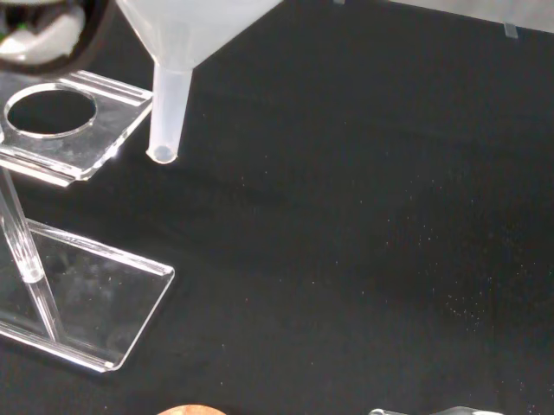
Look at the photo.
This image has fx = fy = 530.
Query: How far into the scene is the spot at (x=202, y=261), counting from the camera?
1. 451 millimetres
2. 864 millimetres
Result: 1
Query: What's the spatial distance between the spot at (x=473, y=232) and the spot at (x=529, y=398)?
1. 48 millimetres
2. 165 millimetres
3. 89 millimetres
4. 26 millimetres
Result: 2
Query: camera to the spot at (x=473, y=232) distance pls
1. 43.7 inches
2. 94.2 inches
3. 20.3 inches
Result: 3
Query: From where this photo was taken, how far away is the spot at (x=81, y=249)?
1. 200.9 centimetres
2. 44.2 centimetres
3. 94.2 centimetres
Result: 2
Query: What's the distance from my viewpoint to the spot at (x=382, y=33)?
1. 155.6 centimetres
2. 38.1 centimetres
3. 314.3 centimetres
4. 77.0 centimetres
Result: 4
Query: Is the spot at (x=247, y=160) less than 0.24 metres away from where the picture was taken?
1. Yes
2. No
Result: 2
